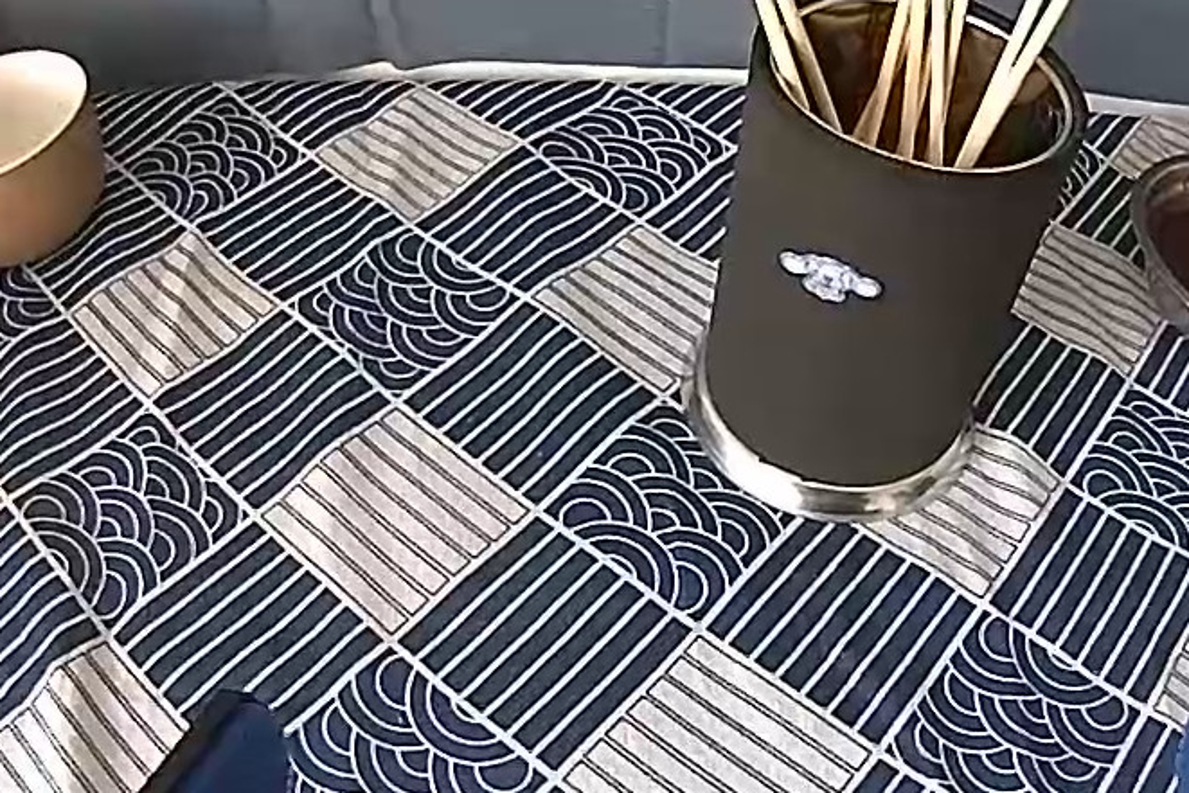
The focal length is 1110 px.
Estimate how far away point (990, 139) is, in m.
0.368
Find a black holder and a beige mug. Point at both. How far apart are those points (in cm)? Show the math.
Black holder: pixel (866, 286), depth ~ 33.4 cm
Beige mug: pixel (6, 173), depth ~ 39.4 cm
Gap in the image plane ~ 35.4 cm
Depth gap = 39.4 - 33.4 = 6.0 cm
Total distance = sqrt(gap in the image plane**2 + depth gap**2) = sqrt(35.4**2 + 6.0**2) = 35.9 cm
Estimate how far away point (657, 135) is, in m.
0.550
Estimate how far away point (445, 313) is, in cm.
46.1
